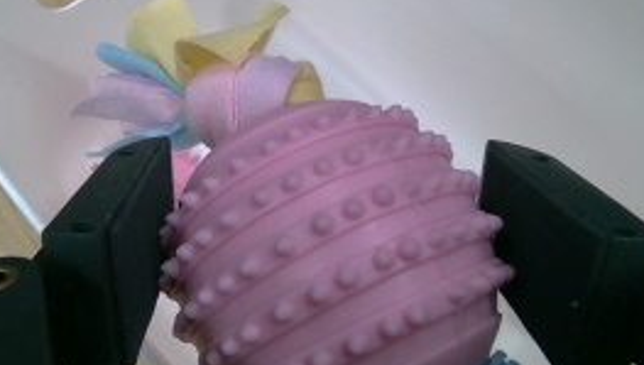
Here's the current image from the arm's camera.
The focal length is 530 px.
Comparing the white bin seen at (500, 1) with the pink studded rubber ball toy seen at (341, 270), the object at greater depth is the white bin.
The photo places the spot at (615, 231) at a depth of 2.9 inches.
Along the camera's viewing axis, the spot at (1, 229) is 10.4 inches out.
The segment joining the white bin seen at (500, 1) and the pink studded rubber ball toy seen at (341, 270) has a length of 7.0 inches.
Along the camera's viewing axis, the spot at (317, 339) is 3.0 inches out.
